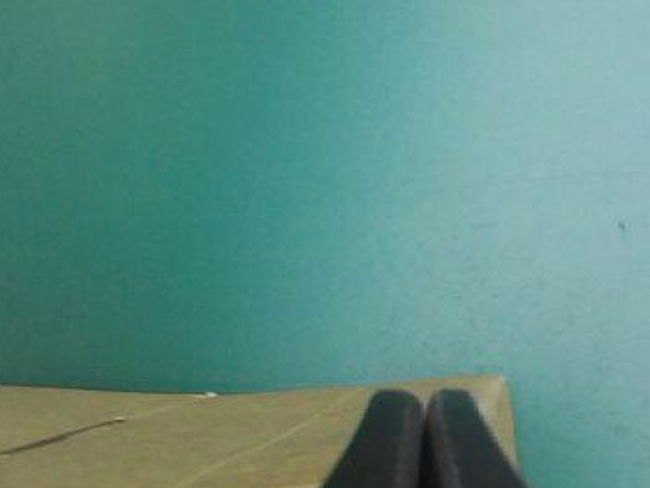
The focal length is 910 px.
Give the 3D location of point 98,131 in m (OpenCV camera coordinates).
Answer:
(-0.087, -0.044, 0.364)

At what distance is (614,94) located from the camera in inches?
12.57

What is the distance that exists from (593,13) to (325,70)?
0.337ft

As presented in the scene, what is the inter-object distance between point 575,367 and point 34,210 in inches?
8.35

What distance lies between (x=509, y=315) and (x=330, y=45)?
0.124m

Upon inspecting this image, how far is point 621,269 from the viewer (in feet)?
1.010

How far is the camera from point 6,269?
0.362 metres

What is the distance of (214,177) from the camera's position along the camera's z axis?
34.9cm

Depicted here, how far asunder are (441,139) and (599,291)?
0.080 metres

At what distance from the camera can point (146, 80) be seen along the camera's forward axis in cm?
36.3

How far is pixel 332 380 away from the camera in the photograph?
1.067 feet

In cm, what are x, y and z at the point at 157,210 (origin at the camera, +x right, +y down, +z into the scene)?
(-6.3, -1.3, 35.2)

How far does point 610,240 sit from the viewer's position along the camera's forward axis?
0.310 meters

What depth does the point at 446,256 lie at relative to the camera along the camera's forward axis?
32.3cm

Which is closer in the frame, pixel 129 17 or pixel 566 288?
pixel 566 288

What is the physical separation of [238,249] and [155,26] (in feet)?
0.320

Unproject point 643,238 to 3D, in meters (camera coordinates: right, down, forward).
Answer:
(0.111, -0.002, 0.308)

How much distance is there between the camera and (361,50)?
0.345m

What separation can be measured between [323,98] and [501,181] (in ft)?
0.247
